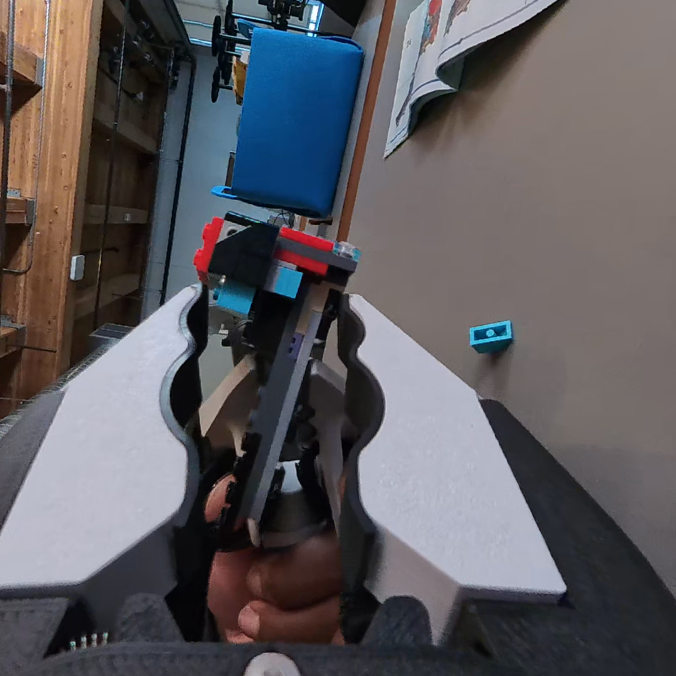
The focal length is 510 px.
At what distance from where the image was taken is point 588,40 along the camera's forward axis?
0.198 metres

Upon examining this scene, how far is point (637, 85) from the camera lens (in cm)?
16.7

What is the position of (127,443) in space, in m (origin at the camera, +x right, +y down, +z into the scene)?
(-0.035, 0.017, 0.079)

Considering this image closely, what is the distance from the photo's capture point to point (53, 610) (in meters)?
0.056

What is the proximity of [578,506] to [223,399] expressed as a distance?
11.9cm

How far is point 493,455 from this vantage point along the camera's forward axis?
0.087 meters

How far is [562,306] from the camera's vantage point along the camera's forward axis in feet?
0.602

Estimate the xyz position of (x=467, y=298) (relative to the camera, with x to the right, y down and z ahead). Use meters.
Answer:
(0.061, -0.019, 0.262)

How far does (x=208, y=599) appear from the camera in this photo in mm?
241

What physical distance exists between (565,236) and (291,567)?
0.163m

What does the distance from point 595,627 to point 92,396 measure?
8.2 centimetres

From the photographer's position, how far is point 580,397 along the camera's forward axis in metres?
0.165

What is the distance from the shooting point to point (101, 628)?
0.062 meters

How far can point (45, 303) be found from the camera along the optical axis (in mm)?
4586

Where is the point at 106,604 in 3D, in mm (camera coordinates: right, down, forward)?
(-30, 34, 61)
